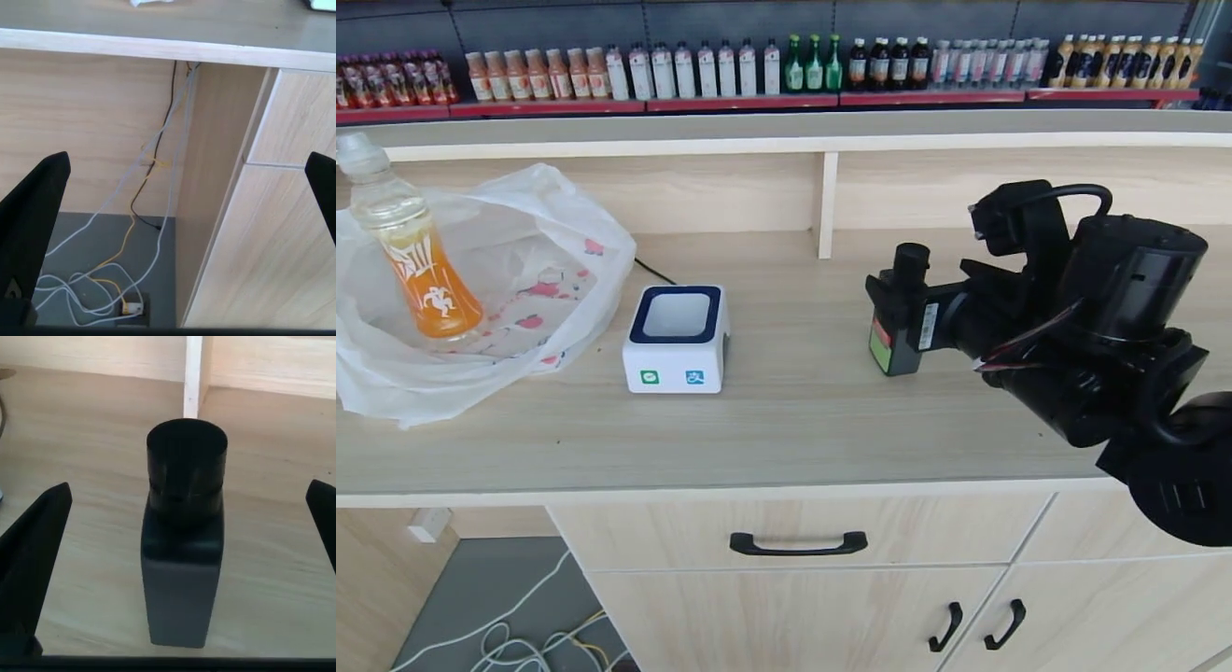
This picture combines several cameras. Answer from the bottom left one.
The width across the bottle located at x=185, y=568 works out to three centimetres.
